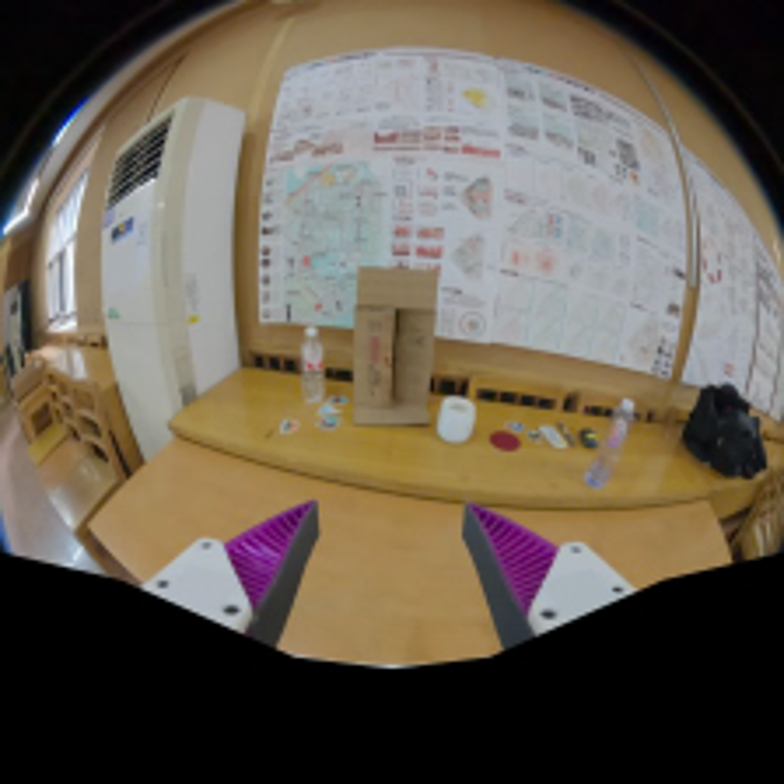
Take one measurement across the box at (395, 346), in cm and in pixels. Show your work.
Actual size ~ 21.6 cm
Opposite edges: (353, 344), (430, 348)
Size in the image = sqrt((430 - 353)**2 + (348 - 344)**2) = 77 px
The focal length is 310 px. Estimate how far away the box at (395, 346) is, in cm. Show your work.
Depth = focal length * actual size / size in the image = 310 * 21.6 / 77 = 87.0 cm
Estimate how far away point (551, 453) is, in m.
0.747
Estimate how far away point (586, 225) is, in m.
0.730
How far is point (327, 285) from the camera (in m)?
0.992
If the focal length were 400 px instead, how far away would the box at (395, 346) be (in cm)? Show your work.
Depth = focal length * actual size / size in the image = 400 * 21.6 / 77 = 112.2 cm
